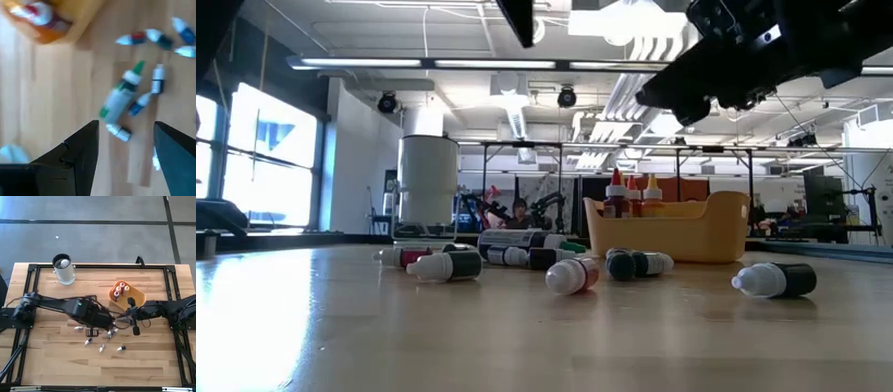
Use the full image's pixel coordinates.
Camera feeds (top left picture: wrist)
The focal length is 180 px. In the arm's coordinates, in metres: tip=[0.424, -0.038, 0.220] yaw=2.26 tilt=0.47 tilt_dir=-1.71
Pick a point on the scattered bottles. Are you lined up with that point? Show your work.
Scattered bottles: at (155, 81)
Where the gripper would land: (158, 109)
Offset right in the picture ~ -0.002 m
Offset up in the picture ~ 0.046 m
Picture right, in the arm's axes = (cos(yaw), sin(yaw)) = (cos(2.26), sin(2.26)) = (-0.636, 0.772)
Picture up, in the arm's axes = (-sin(yaw), cos(yaw)) = (-0.772, -0.636)
Move = offset right * picture right + offset up * picture up = -0.002 * (-0.636, 0.772) + 0.046 * (-0.772, -0.636) = (-0.034, -0.031) m
Goal = tip + move = (0.424, -0.038) + (-0.034, -0.031) = (0.390, -0.069) m
Length of the move = sqrt((-0.034)**2 + (-0.031)**2) = 0.046 m
Lined up (within 0.02 m)? 0.046 >= 0.02, so no
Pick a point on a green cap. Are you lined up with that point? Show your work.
Green cap: at (139, 67)
Where the gripper would land: (158, 109)
Offset right in the picture ~ -0.029 m
Offset up in the picture ~ 0.070 m
Picture right, in the arm's axes = (cos(yaw), sin(yaw)) = (cos(2.26), sin(2.26)) = (-0.636, 0.772)
Picture up, in the arm's axes = (-sin(yaw), cos(yaw)) = (-0.772, -0.636)
Move = offset right * picture right + offset up * picture up = -0.029 * (-0.636, 0.772) + 0.070 * (-0.772, -0.636) = (-0.036, -0.067) m
Goal = tip + move = (0.424, -0.038) + (-0.036, -0.067) = (0.388, -0.105) m
Length of the move = sqrt((-0.036)**2 + (-0.067)**2) = 0.076 m
Lined up (within 0.02 m)? 0.076 >= 0.02, so no
